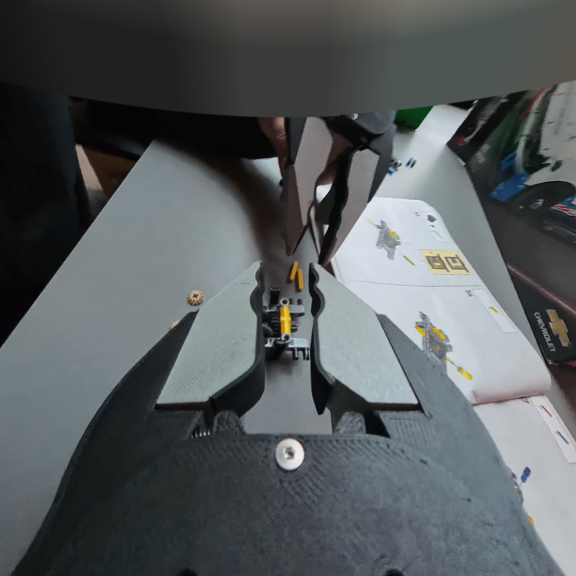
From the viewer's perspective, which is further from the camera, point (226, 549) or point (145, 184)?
point (145, 184)

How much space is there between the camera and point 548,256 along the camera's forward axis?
280 mm

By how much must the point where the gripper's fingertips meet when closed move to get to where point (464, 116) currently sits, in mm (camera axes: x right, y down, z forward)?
(442, -413, 451)

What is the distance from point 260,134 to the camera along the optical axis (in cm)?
28.4

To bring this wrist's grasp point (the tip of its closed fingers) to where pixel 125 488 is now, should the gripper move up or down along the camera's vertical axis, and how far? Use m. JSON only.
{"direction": "down", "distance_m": 0.051}

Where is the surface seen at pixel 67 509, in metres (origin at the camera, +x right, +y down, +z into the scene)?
(-0.041, 0.041, 0.045)

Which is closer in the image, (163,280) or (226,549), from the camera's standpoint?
(226,549)

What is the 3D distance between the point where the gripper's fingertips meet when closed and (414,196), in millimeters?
314

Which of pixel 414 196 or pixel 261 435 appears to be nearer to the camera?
pixel 261 435

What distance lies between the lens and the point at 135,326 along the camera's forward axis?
7.31 inches

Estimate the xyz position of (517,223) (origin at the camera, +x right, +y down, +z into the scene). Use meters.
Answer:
(0.311, -0.088, 0.327)

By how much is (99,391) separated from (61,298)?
81 mm

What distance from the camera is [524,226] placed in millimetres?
317

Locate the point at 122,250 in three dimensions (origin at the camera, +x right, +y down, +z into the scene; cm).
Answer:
(-14.8, -3.4, 21.7)

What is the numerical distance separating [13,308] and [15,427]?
0.295ft

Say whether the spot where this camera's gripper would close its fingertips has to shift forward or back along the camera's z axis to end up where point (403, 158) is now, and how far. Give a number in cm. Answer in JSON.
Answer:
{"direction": "forward", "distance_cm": 27.1}

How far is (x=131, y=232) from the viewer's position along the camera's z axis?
0.228 meters

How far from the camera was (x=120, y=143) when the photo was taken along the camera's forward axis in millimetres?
296

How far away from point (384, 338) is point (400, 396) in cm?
2.2

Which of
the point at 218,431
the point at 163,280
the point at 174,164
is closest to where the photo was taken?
the point at 218,431

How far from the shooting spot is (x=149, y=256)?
0.219m

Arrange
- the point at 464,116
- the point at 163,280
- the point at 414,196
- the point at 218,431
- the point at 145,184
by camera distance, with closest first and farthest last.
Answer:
1. the point at 218,431
2. the point at 163,280
3. the point at 145,184
4. the point at 414,196
5. the point at 464,116

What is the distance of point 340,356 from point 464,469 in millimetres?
37

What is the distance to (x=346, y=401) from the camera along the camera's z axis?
0.067 meters

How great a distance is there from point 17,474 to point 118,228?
0.186 metres

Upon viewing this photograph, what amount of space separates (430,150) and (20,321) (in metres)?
0.623

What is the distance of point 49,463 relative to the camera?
0.137m
